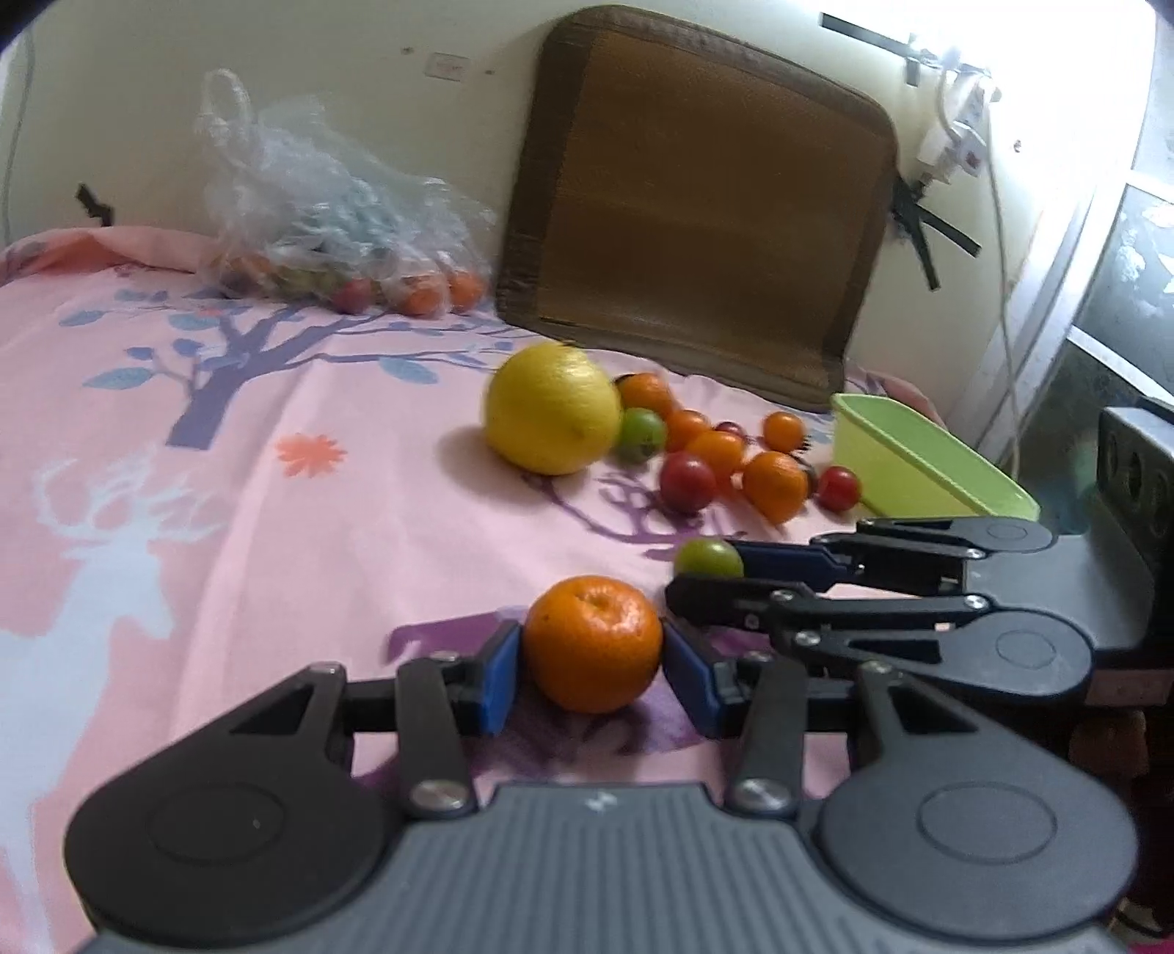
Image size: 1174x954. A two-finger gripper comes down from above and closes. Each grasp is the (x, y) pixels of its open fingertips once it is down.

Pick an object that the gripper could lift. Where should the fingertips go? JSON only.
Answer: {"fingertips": [[623, 478], [737, 516]]}

